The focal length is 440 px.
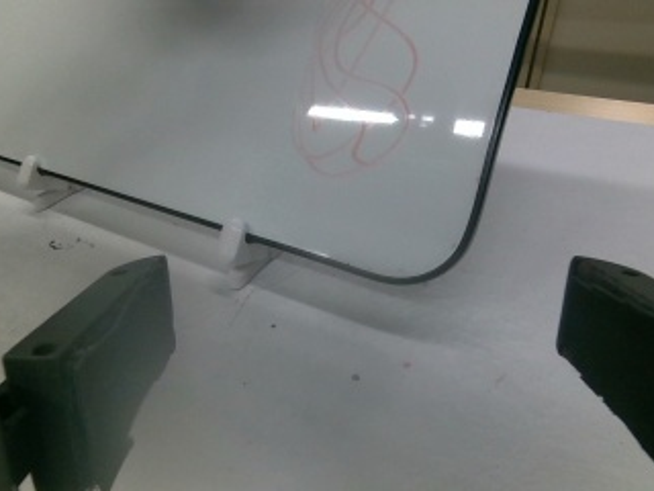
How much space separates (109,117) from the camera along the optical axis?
0.839 ft

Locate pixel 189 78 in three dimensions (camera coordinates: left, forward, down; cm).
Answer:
(7.3, 23.4, -8.8)

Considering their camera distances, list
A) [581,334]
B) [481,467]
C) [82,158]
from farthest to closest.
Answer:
1. [82,158]
2. [481,467]
3. [581,334]

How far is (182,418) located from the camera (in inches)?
6.73

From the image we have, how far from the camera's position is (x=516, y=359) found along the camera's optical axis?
0.183 metres

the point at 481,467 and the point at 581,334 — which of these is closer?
the point at 581,334

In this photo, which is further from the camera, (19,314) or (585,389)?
(19,314)

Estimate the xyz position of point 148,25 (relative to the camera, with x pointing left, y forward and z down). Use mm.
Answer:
(101, 248, -124)

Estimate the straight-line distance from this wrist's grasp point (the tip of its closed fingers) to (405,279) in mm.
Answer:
76

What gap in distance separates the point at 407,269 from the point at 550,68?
1374mm

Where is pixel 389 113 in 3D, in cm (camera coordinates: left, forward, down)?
(-2.7, 19.0, -5.6)

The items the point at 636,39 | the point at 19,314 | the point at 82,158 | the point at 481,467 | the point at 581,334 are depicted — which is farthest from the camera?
the point at 636,39

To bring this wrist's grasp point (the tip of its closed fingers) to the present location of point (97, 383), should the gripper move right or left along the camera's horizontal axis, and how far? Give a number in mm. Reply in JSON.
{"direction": "left", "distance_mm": 42}

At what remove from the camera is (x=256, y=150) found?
214 mm

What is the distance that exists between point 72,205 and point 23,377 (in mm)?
273

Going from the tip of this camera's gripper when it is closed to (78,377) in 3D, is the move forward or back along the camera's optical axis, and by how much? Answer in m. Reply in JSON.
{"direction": "back", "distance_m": 0.052}

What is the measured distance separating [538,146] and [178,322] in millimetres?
270

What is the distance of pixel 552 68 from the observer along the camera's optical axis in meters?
1.290

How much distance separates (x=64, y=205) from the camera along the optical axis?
0.296 metres

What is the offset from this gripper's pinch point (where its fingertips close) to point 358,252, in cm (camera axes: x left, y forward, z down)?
(-0.6, 7.9, -0.5)

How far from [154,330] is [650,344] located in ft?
0.284

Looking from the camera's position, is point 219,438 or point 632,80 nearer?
point 219,438

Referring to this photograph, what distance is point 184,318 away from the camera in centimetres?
21.2

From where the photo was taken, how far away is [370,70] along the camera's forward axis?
7.64 inches

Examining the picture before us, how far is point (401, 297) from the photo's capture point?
0.214 m

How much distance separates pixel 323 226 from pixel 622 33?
4.463 feet

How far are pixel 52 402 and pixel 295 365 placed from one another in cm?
13.3
